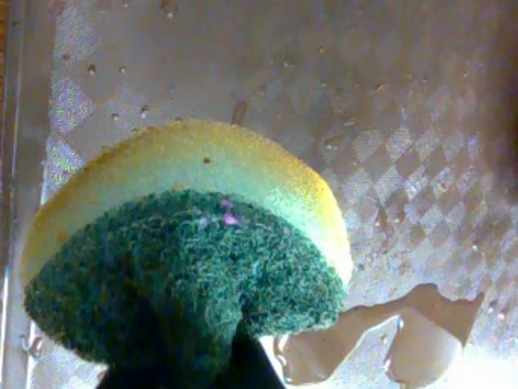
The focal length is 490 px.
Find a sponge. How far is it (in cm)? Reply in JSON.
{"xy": [185, 252], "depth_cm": 7.6}
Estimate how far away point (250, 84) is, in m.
0.158
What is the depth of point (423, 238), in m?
0.226
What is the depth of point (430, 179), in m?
0.216
